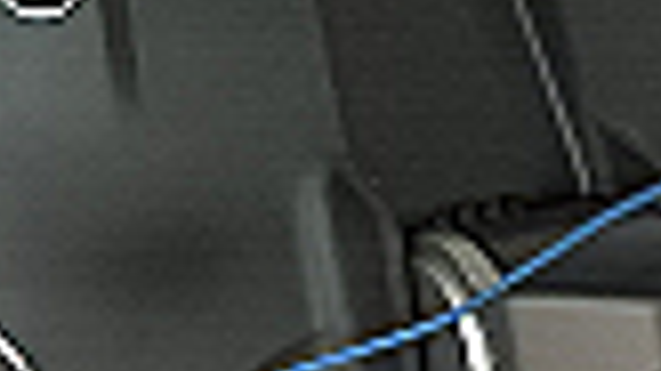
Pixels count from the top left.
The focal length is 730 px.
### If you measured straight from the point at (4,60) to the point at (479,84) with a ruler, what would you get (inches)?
12.8 inches

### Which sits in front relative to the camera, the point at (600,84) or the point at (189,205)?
the point at (189,205)

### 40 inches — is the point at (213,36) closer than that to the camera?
yes

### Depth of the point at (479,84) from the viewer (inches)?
21.3 inches

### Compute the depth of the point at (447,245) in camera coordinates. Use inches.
15.6 inches

